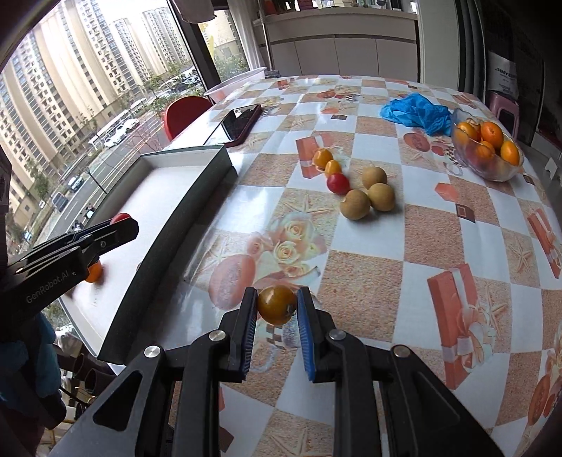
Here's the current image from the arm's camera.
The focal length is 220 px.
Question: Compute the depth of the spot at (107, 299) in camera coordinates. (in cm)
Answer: 19.9 centimeters.

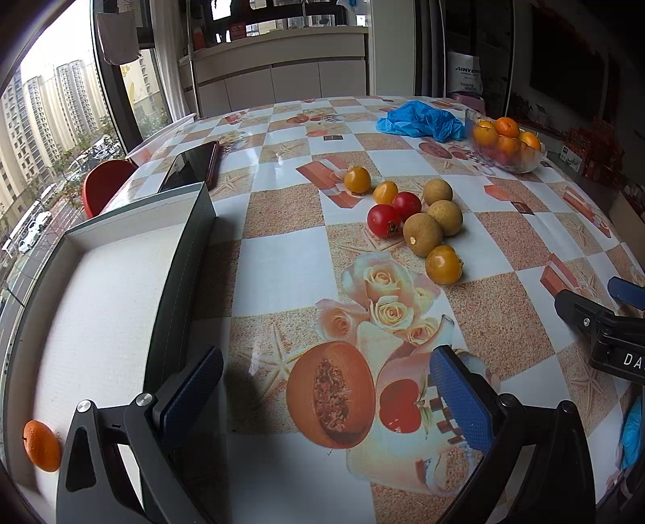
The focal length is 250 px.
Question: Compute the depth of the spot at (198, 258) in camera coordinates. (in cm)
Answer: 15.6 centimeters.

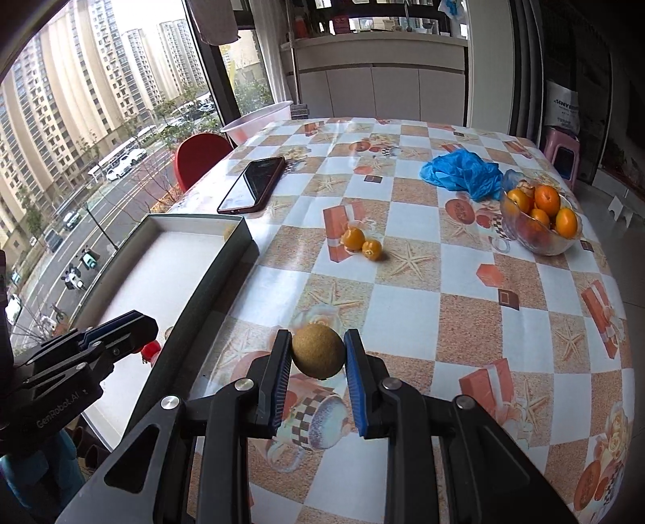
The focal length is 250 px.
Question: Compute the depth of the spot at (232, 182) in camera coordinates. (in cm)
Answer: 41.4 centimeters.

